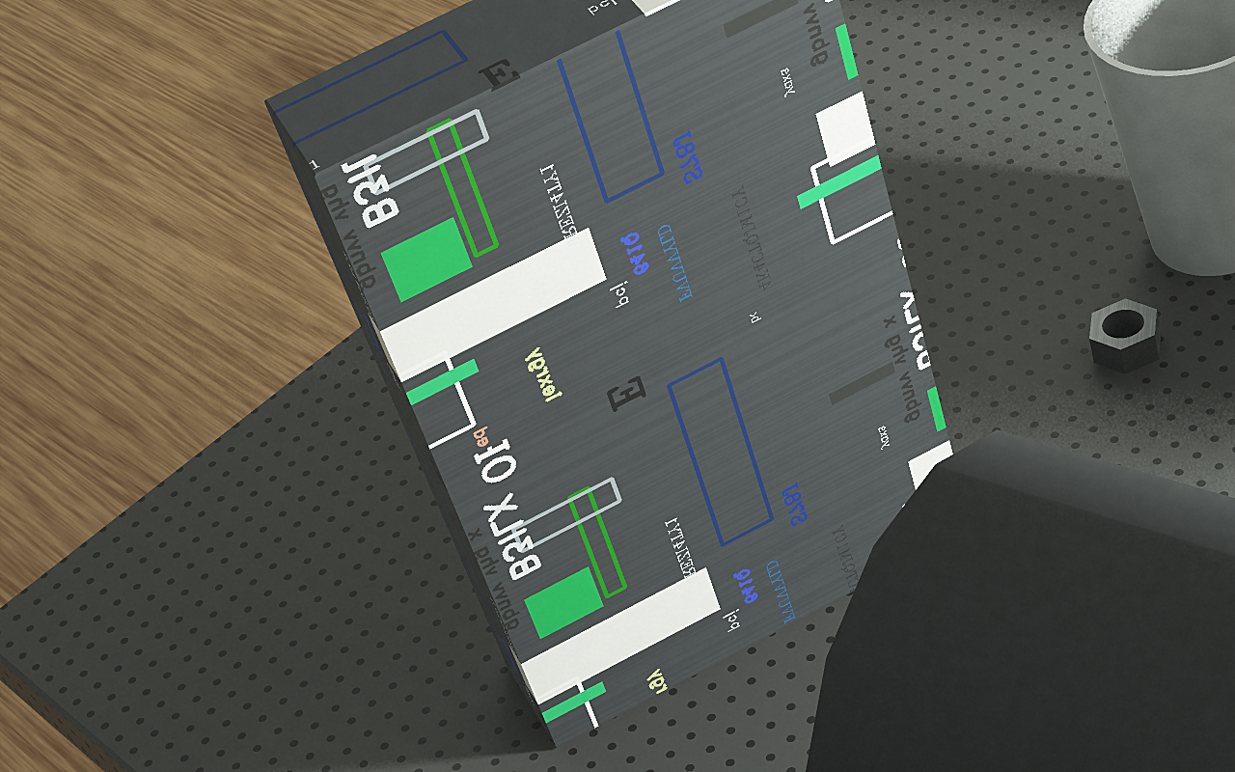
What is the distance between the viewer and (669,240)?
92.6cm

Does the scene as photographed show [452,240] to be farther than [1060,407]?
No

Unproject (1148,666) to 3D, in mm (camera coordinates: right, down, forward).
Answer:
(82, 43, 431)

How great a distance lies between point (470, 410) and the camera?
3.055 ft

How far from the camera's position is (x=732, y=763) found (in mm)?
1011

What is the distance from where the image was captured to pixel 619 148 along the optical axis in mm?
897

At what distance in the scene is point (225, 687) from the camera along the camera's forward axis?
3.628 ft

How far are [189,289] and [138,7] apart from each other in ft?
1.764

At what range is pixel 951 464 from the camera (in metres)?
0.472

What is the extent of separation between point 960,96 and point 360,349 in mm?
292

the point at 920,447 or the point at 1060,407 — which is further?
the point at 1060,407

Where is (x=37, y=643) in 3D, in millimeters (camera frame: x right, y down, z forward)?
(-239, 106, 1153)

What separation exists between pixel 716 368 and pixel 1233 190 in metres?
0.254

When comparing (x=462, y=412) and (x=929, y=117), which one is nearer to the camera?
(x=462, y=412)

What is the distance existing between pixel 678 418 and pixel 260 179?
1.920 m

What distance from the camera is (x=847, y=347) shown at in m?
0.985

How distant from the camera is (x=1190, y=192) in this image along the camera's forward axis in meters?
1.097
